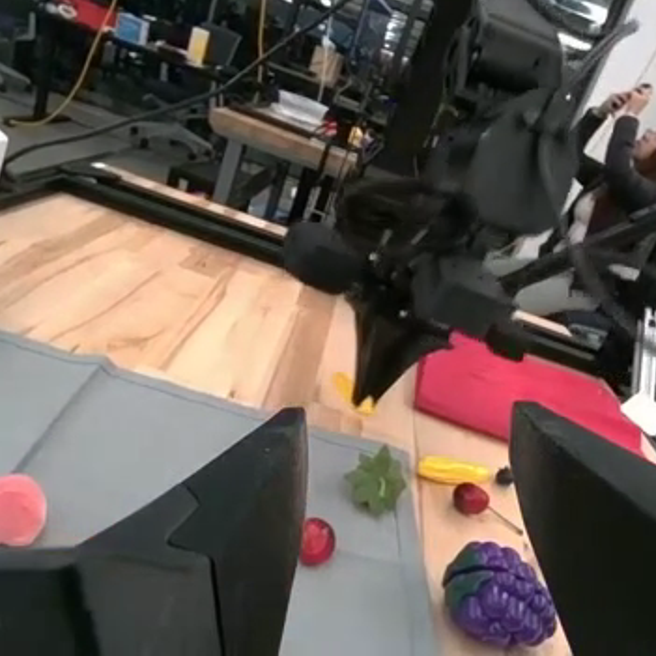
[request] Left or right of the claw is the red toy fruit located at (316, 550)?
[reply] left
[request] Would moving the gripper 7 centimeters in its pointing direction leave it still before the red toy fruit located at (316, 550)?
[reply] Yes.
